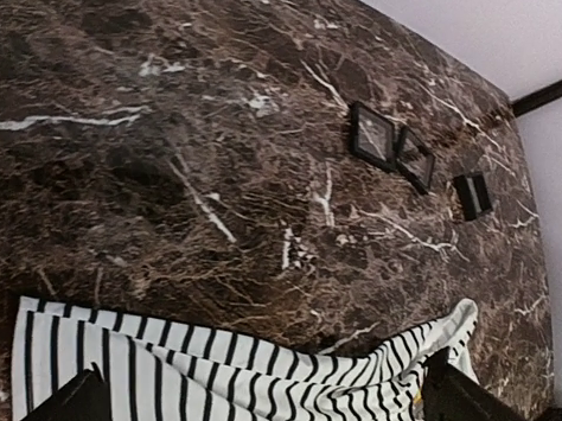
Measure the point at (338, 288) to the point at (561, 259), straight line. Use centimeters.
68.9 centimeters
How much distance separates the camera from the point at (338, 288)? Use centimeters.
39.3 centimeters
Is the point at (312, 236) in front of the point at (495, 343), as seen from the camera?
yes
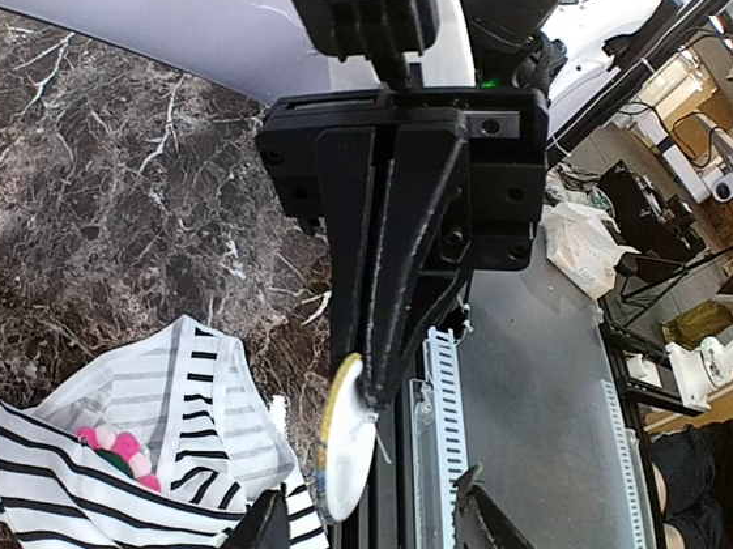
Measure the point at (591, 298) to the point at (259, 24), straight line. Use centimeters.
73.7 centimeters
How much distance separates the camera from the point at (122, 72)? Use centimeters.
45.3 centimeters
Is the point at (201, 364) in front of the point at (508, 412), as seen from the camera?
yes
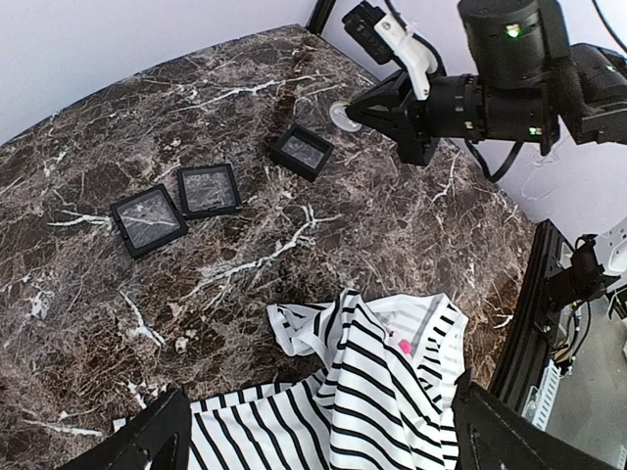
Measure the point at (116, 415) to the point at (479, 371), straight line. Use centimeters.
43.4 centimeters
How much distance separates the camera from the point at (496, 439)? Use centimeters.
6.2 centimeters
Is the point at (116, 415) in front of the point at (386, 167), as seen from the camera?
yes
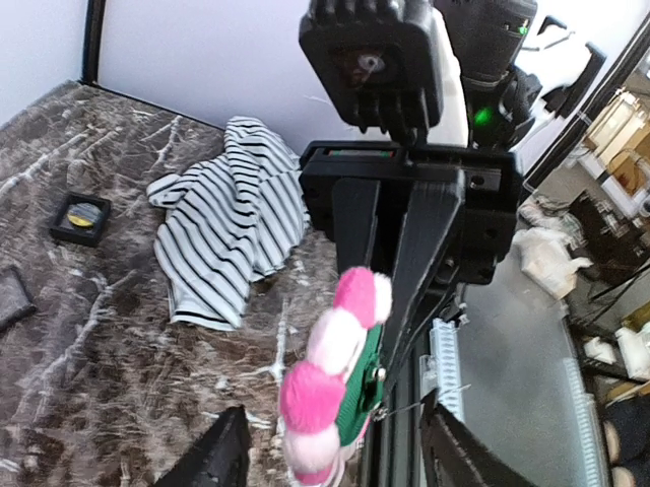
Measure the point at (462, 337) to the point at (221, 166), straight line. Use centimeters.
46.3 centimeters
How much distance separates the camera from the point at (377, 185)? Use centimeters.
13.3 centimeters
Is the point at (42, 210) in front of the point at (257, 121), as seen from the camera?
yes
